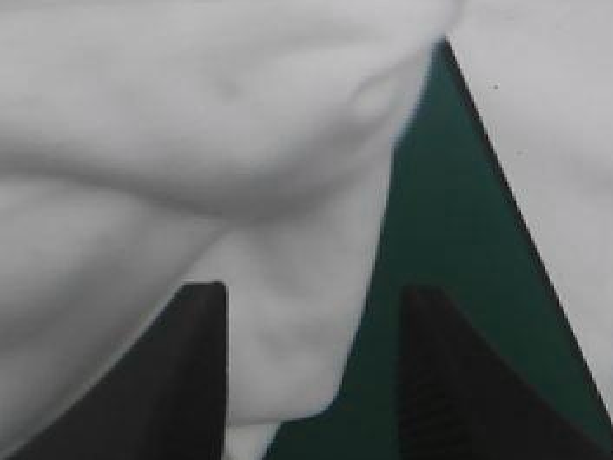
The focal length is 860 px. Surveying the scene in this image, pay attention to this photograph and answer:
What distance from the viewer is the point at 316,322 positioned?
8.28 inches

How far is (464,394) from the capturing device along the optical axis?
3.59 inches

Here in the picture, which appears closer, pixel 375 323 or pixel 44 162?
pixel 44 162

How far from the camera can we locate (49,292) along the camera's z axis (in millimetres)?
176

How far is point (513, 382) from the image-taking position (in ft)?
0.310

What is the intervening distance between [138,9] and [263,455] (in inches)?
4.46

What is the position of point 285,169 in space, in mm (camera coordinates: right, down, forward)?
(-5, -13, 189)

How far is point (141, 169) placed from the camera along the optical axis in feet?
0.583

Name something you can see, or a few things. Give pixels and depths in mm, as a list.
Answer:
- white T-shirt [61,92]: 168 mm

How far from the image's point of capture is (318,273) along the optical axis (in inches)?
8.18

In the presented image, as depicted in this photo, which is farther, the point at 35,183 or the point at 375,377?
the point at 375,377

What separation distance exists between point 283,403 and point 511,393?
4.98 inches

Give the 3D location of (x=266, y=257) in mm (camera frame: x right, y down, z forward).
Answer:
(-9, 6, 204)

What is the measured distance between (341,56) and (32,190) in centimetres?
7.3

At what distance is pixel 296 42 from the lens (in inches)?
7.40

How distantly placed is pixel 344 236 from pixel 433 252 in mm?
26

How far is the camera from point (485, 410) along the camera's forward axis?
3.49 inches
